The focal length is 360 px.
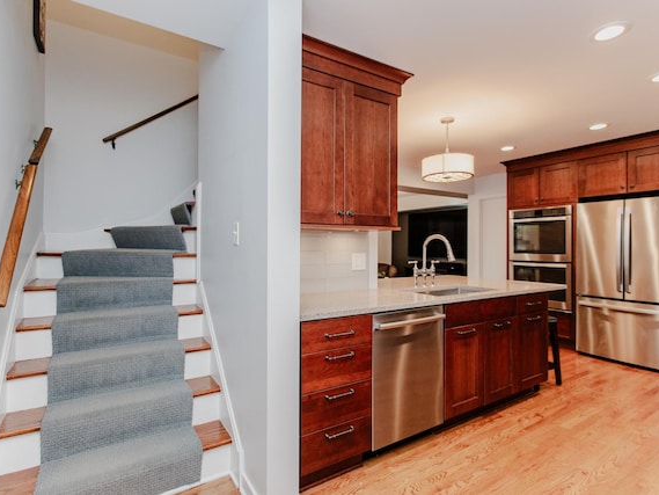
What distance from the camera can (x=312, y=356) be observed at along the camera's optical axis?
5.86 feet

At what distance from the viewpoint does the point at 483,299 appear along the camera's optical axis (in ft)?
8.43

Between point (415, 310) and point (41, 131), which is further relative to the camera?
point (41, 131)

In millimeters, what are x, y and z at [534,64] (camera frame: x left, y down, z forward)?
(-1351, -1208, 2427)

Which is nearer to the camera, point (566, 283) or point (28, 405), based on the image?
point (28, 405)

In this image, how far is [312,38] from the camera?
2109mm

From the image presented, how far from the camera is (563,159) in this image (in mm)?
4570

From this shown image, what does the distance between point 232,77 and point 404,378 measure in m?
2.00

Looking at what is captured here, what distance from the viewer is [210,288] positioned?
2389 millimetres

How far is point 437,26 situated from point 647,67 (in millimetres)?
1613

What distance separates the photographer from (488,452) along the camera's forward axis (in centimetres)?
220

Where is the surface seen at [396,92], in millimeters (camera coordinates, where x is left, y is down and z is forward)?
(-467, -1085, 2546)

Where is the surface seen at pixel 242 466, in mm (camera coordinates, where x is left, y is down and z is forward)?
(435, 1093, 1798)

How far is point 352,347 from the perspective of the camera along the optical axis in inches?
76.1

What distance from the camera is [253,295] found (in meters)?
1.73

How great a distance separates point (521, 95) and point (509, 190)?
2516 millimetres

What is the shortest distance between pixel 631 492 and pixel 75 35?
4993 millimetres

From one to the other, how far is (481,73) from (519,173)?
117 inches

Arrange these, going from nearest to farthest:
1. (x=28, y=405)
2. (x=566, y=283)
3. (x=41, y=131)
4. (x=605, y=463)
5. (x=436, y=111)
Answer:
(x=28, y=405), (x=605, y=463), (x=41, y=131), (x=436, y=111), (x=566, y=283)

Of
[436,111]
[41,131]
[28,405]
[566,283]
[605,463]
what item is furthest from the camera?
[566,283]

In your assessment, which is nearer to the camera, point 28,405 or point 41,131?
point 28,405

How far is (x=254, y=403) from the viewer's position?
171 cm

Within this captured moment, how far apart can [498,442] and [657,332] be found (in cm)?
265
